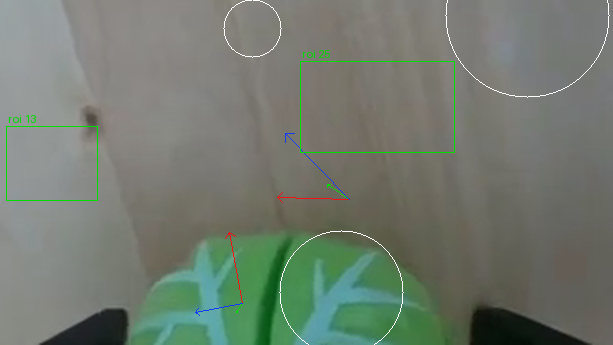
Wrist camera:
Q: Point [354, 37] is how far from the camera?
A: around 0.095m
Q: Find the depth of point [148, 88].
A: around 0.098m
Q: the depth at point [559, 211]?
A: around 0.098m
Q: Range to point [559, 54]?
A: around 0.094m
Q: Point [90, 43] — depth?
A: around 0.097m
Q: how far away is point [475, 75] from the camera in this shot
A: around 0.095m
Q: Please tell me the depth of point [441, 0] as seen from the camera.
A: around 0.094m
